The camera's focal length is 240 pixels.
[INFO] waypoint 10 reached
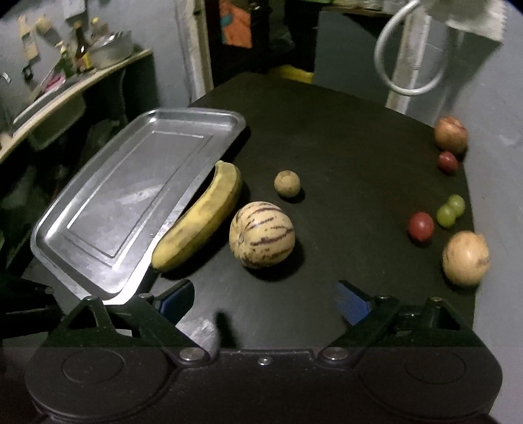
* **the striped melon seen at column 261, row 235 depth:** 0.17 m.
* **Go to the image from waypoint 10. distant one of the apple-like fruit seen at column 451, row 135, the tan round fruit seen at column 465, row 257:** The apple-like fruit.
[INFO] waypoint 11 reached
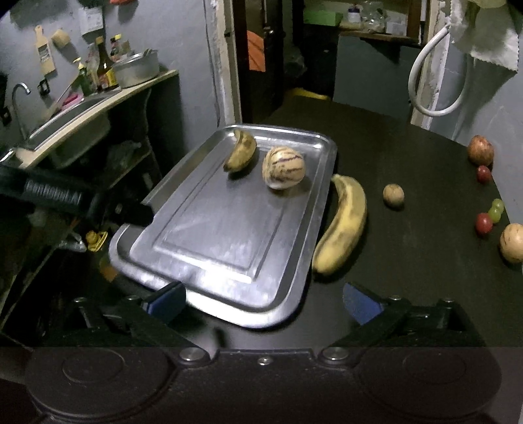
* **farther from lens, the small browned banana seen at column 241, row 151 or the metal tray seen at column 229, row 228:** The small browned banana.
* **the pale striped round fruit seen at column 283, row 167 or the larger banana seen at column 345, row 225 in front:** The larger banana.
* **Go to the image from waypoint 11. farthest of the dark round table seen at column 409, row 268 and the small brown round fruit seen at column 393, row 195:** The small brown round fruit.
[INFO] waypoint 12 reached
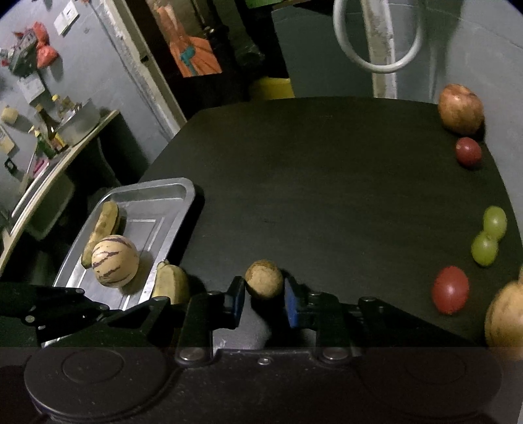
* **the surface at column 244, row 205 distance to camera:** 0.24 m.
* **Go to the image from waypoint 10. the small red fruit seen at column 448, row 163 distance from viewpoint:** 0.27 m.
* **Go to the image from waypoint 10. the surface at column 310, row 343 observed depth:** 0.17 m.
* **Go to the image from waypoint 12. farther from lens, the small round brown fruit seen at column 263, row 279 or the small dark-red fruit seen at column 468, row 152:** The small dark-red fruit.
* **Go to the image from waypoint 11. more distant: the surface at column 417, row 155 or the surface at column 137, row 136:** The surface at column 137, row 136.
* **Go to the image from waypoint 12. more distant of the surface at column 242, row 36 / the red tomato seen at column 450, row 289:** The surface at column 242, row 36.
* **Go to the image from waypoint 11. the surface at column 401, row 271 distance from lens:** 0.22 m.
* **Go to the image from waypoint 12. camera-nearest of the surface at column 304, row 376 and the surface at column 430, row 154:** The surface at column 304, row 376.
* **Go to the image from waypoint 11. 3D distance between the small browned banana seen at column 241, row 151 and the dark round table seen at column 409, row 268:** 0.25 m.
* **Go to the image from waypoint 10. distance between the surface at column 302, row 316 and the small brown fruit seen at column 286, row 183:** 0.13 m.
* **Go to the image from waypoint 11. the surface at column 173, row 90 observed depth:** 0.92 m.
